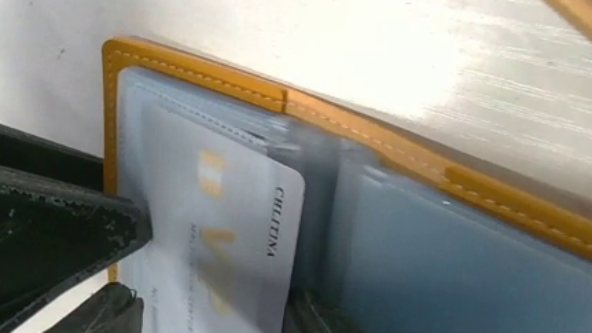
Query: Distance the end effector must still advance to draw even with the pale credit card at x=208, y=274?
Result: approximately 1 centimeter
